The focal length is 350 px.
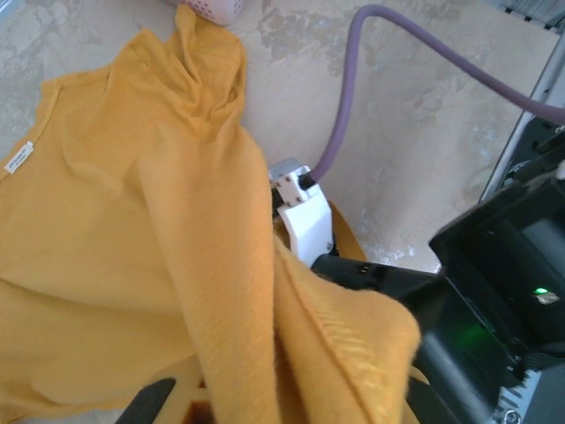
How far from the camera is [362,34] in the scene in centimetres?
48.3

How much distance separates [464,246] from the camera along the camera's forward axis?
0.605ft

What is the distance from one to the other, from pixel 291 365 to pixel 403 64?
0.491 m

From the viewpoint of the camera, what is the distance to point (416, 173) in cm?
42.5

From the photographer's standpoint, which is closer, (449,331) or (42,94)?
(449,331)

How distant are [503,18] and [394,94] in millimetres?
208

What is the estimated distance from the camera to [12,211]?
42.2cm

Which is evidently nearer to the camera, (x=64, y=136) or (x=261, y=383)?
(x=261, y=383)

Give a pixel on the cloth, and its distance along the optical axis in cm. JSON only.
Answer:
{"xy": [132, 221], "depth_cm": 41.2}

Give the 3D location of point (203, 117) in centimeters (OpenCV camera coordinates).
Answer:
(-9.7, -11.9, 44.0)

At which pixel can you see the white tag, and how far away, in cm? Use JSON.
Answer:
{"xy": [18, 155], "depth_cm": 44.3}

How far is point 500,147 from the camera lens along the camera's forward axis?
43.2 centimetres

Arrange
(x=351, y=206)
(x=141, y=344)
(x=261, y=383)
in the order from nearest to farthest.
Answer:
(x=261, y=383) < (x=141, y=344) < (x=351, y=206)

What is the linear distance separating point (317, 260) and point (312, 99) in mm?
272

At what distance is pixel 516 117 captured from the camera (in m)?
0.442

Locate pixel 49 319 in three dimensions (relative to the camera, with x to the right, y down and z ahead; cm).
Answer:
(-25.5, 12.2, 37.9)

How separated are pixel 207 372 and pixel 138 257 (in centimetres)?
36.4

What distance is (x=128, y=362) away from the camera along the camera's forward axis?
357mm

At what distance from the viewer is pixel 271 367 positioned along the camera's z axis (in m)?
0.068
